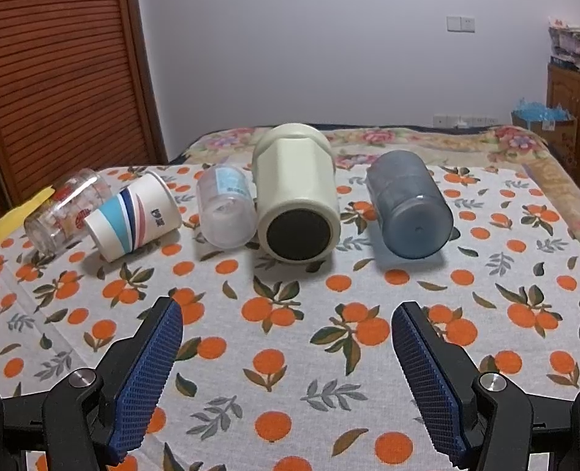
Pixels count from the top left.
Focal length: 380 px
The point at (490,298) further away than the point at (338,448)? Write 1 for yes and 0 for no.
1
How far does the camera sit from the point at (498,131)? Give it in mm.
approx. 1282mm
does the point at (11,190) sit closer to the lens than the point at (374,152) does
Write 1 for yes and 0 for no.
1
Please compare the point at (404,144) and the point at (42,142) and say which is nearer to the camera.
the point at (42,142)
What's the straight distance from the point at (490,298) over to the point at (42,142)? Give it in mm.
approx. 1075mm
